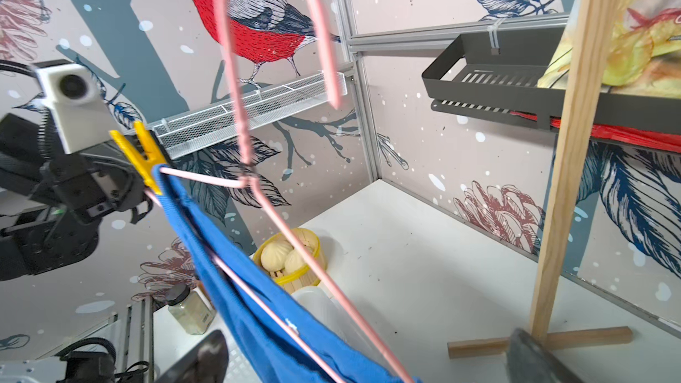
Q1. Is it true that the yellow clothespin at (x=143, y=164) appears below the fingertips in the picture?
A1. no

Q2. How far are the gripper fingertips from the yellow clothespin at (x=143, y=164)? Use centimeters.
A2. 23.0 cm

